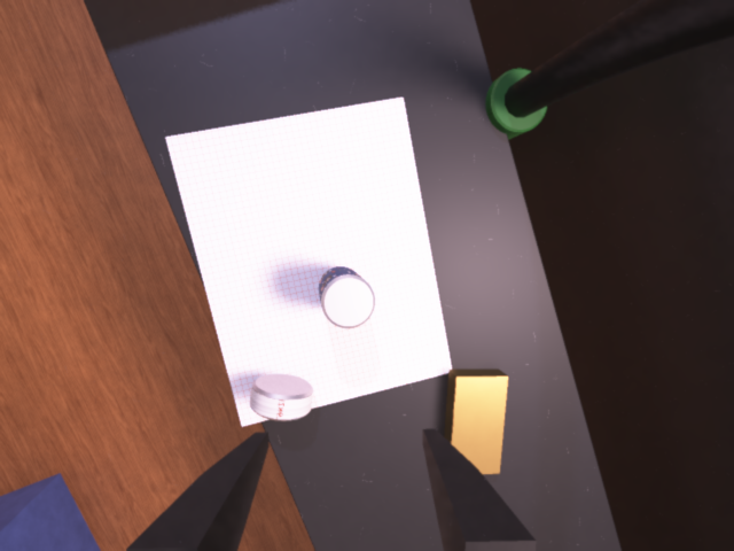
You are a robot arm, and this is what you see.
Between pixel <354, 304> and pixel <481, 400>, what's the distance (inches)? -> About 11 inches
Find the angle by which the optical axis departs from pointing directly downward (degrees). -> About 11 deg
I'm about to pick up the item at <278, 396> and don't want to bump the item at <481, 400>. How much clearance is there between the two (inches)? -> About 8 inches
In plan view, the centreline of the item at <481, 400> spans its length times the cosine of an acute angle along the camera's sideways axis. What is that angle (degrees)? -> About 87 deg
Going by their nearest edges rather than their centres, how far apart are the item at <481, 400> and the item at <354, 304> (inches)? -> About 7 inches
